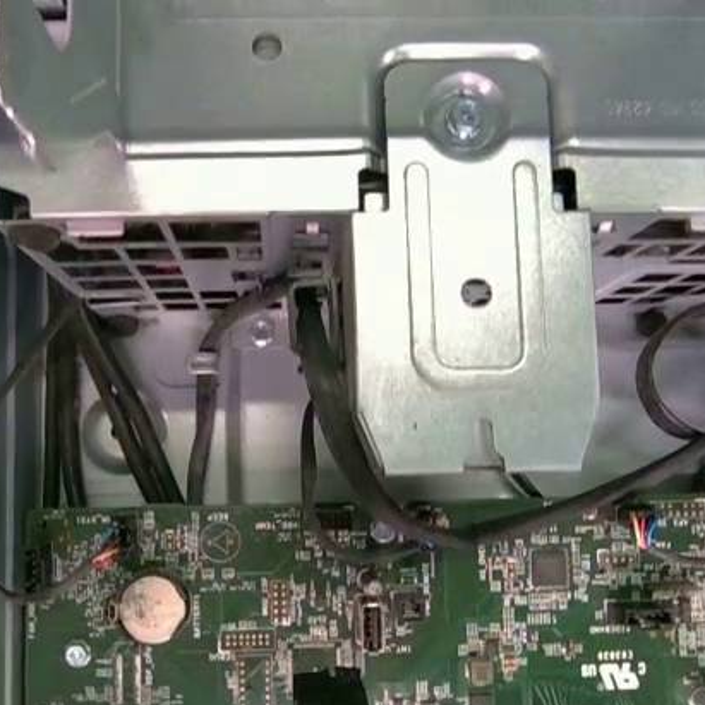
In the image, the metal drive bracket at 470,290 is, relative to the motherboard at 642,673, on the left.
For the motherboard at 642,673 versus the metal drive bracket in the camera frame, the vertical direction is down.
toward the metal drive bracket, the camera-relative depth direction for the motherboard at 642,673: closer
